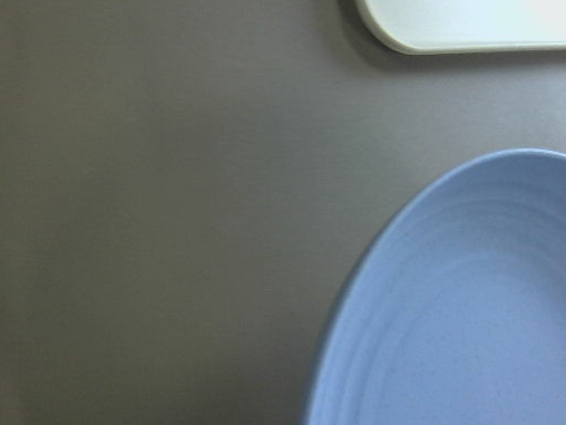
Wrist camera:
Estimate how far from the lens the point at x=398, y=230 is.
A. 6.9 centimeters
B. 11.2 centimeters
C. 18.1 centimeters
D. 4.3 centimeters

C

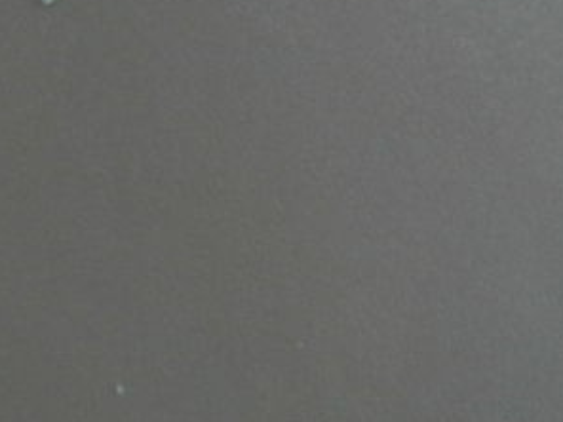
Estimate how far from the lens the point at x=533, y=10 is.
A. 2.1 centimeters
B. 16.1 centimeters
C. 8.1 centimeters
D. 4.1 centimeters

B

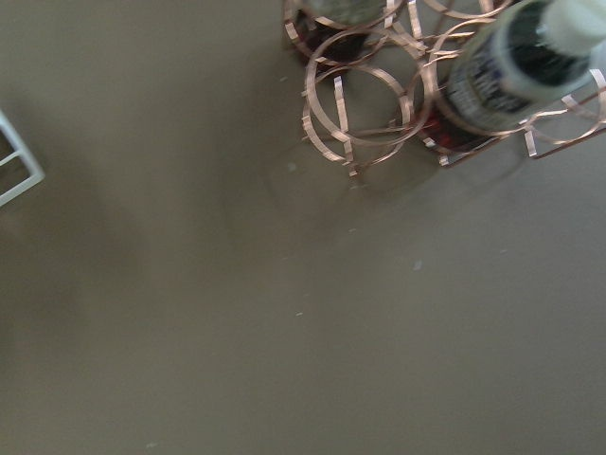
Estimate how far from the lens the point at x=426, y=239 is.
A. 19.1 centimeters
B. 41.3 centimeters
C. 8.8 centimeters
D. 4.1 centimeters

B

